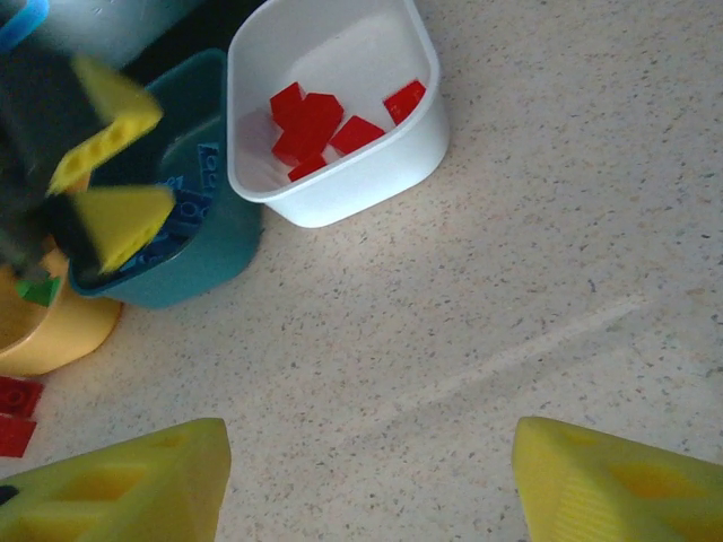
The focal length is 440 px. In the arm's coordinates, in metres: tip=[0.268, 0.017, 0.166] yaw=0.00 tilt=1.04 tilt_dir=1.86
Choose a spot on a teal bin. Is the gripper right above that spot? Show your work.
Teal bin: at (215, 265)
Going straight down, the gripper lands at: (511, 486)
Offset right in the image ≈ -0.188 m
Offset up in the image ≈ 0.158 m
Image right, in the arm's axes = (cos(yaw), sin(yaw)) = (cos(0.00), sin(0.00)) = (1.000, 0.000)
Image up, in the arm's axes = (-sin(yaw), cos(yaw)) = (0.000, 1.000)
Move = offset right × image right + offset up × image up = -0.188 × (1.000, 0.000) + 0.158 × (0.000, 1.000) = (-0.188, 0.158) m
Target = tip + move = (0.268, 0.017) + (-0.188, 0.158) = (0.080, 0.175) m
Length of the move = √((-0.188)² + 0.158²) = 0.246 m
Lined up (within 0.02 m)? 0.246 ≥ 0.02, so no
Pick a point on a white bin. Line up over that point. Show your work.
White bin: at (373, 169)
Going straight down, the gripper lands at: (511, 486)
Offset right in the image ≈ -0.047 m
Offset up in the image ≈ 0.183 m
Image right, in the arm's axes = (cos(yaw), sin(yaw)) = (cos(0.00), sin(0.00)) = (1.000, 0.000)
Image up, in the arm's axes = (-sin(yaw), cos(yaw)) = (0.000, 1.000)
Move = offset right × image right + offset up × image up = -0.047 × (1.000, 0.000) + 0.183 × (0.000, 1.000) = (-0.047, 0.183) m
Target = tip + move = (0.268, 0.017) + (-0.047, 0.183) = (0.221, 0.200) m
Length of the move = √((-0.047)² + 0.183²) = 0.189 m
Lined up before moving (within 0.02 m)? 0.189 ≥ 0.02, so no
